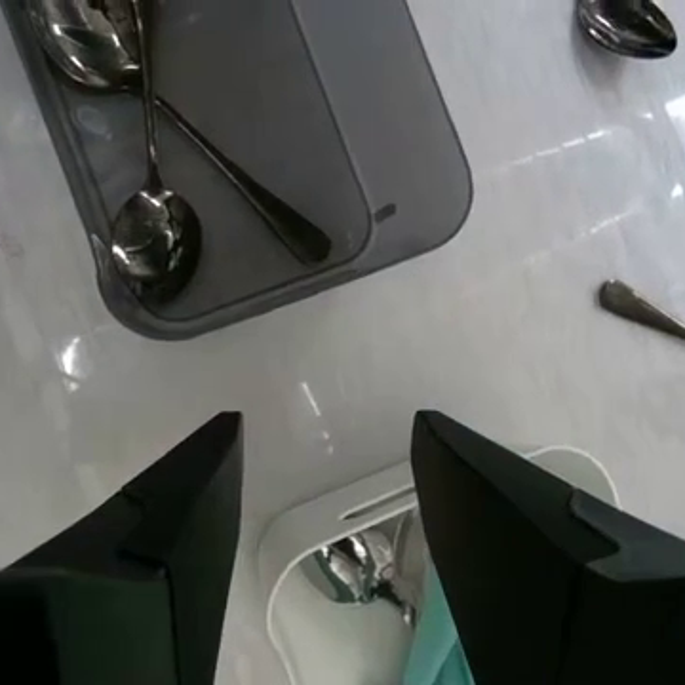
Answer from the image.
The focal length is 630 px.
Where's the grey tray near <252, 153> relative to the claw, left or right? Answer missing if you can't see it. left
